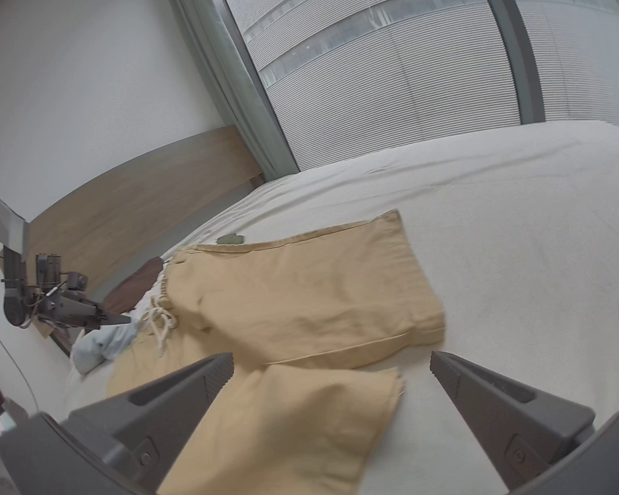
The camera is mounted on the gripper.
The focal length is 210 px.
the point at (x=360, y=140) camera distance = 109 centimeters
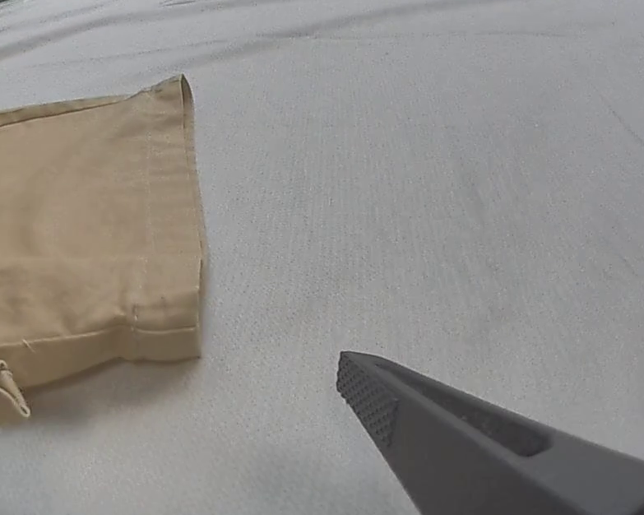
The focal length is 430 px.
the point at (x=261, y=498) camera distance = 11 centimeters
